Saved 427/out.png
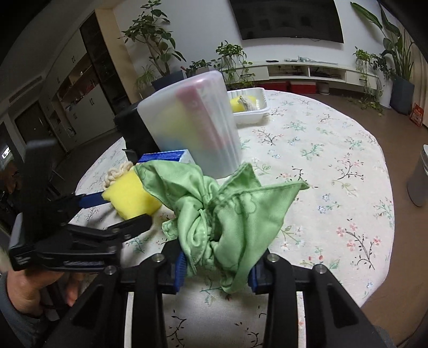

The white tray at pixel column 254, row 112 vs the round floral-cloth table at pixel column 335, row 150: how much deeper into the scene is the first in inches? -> 3.0
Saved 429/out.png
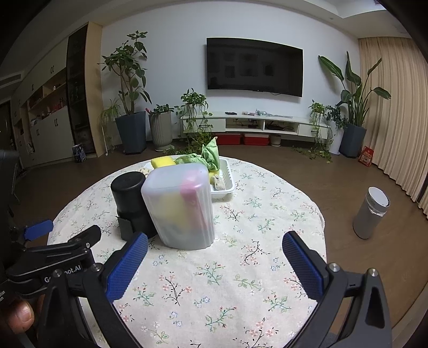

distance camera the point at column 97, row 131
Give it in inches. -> 76.2
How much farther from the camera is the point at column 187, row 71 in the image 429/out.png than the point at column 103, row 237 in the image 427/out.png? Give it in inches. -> 65.3
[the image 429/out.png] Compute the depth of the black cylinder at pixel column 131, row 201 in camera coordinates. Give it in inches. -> 9.9
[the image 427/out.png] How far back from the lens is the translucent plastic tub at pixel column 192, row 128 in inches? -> 6.7
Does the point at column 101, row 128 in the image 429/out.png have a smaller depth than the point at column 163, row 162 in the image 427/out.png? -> No
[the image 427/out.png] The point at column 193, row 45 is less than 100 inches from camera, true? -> Yes
